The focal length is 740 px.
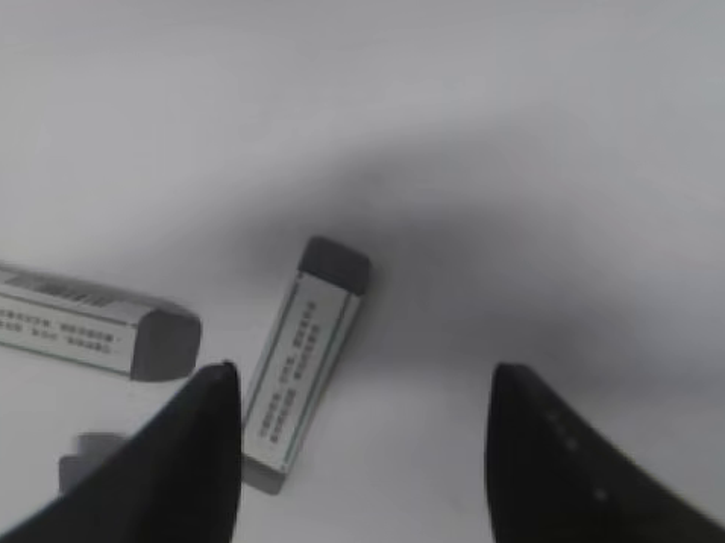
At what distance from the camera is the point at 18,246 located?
0.184 meters

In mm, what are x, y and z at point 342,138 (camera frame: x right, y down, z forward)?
(-5, -30, 169)

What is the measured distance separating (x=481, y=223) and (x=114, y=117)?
90 mm

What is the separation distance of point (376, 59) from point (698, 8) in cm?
6.8

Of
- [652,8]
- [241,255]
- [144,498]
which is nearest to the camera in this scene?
[144,498]

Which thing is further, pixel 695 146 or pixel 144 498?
pixel 695 146

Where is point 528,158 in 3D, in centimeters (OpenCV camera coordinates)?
(3.7, -2.5, 16.5)

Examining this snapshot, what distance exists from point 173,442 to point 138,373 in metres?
0.088

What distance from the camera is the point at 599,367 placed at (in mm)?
171

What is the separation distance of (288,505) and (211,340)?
0.044 meters

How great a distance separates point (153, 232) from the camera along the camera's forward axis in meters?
0.179

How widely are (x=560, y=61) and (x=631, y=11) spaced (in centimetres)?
1.7

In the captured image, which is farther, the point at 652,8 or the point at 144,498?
the point at 652,8

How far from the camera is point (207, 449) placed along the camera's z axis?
0.326 feet

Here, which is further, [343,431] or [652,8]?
[343,431]

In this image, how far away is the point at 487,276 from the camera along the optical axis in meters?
0.170

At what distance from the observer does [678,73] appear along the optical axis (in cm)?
15.8

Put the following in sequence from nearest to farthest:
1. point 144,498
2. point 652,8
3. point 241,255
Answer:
point 144,498, point 652,8, point 241,255

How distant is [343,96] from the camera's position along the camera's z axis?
16.8cm

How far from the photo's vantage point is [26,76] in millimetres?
176

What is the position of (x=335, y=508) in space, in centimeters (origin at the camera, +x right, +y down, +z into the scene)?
(-0.6, 5.7, 18.4)

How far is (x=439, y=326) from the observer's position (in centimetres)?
17.4
